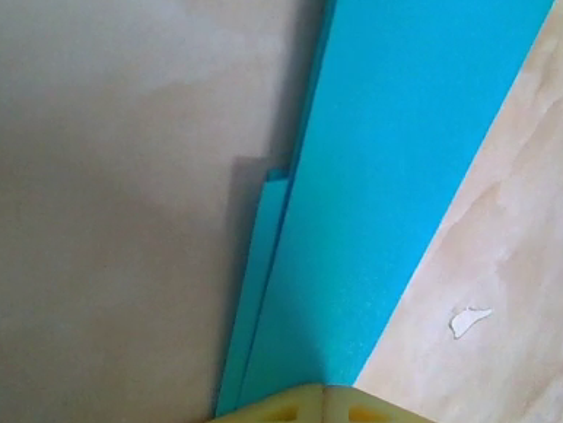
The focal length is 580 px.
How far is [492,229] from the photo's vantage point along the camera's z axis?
0.114m

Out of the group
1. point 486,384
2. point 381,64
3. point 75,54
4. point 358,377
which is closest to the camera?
point 75,54

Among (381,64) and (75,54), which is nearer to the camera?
(75,54)

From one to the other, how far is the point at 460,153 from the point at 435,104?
13 millimetres

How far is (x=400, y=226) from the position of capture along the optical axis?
0.091 m

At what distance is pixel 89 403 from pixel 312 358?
0.035 meters

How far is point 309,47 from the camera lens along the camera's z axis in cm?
6.9

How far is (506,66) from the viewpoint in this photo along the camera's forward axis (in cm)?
9.5

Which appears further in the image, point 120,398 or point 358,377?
point 358,377

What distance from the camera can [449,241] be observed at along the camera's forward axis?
0.105 meters

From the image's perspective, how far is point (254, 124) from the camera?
0.068 metres

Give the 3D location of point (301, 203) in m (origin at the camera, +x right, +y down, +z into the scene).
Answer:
(0.003, -0.001, 0.075)

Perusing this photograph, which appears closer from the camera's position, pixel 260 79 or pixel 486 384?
pixel 260 79

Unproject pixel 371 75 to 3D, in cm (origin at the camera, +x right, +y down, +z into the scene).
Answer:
(1.2, -1.8, 7.5)

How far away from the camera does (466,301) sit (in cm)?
11.7

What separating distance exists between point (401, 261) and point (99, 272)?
2.03 inches

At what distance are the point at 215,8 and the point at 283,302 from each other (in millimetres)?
40

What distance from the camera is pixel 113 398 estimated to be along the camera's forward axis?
0.069m

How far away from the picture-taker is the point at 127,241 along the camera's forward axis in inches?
2.47

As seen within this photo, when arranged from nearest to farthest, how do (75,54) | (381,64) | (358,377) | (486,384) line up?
1. (75,54)
2. (381,64)
3. (358,377)
4. (486,384)

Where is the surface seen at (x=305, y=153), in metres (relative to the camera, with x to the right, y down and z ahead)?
(0.003, -0.007, 0.072)

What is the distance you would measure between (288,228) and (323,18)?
0.027 m
